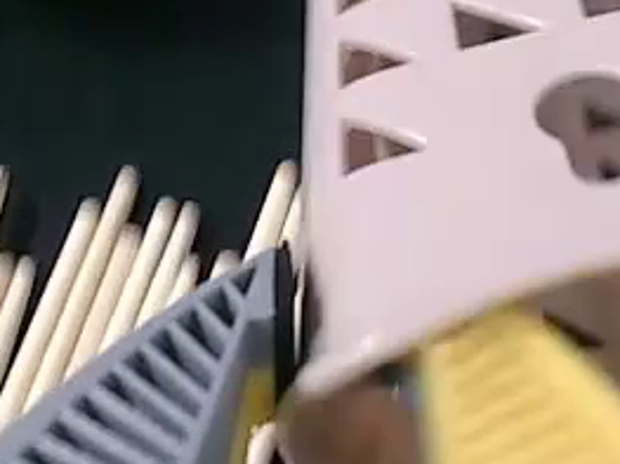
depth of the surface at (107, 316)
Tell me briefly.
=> Close to 9.2 inches.
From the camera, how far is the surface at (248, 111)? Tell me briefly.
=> Approximately 10.2 inches.
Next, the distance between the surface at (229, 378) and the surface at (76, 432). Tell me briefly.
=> Just about 0.6 inches.
